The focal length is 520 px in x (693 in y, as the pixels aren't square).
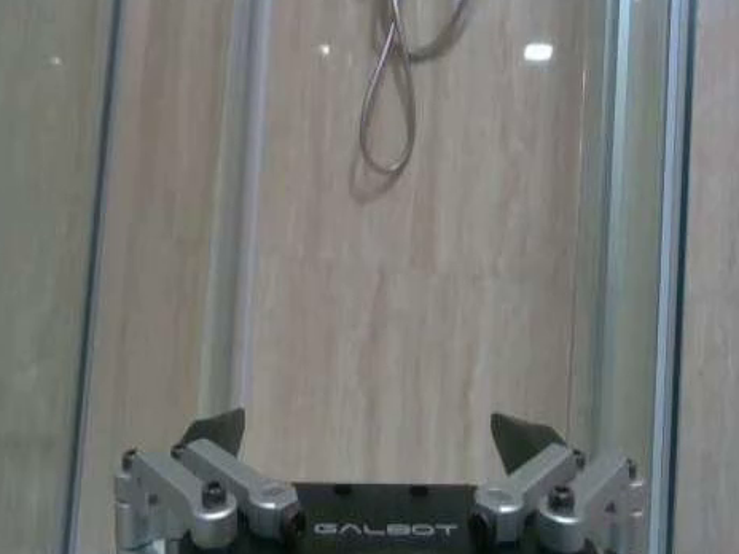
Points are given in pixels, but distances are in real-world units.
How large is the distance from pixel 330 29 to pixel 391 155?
0.252 m

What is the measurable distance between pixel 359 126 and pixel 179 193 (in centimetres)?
38.1

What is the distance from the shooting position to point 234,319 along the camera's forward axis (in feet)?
3.629

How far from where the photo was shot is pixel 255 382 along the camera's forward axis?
1089 millimetres

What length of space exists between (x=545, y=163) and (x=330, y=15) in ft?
1.667

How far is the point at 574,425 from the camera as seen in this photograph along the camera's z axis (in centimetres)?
98.7

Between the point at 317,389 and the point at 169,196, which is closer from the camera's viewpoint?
the point at 169,196

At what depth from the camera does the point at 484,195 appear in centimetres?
105.2

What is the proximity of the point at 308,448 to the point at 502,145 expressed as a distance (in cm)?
60.0

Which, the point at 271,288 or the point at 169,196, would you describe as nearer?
the point at 169,196

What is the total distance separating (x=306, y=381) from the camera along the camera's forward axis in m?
1.073

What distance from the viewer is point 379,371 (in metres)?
1.051

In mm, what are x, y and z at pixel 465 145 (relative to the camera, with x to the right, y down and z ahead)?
(191, -198, 1066)

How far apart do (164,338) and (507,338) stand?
25.39 inches

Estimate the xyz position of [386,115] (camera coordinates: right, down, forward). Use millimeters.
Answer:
(31, -252, 1093)

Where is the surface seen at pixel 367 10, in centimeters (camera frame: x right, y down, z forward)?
(-0.8, -42.9, 111.4)

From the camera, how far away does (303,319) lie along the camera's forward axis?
42.66 inches

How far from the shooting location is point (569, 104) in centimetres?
104.1

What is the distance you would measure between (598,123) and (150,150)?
831 mm

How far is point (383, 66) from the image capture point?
1.101 metres
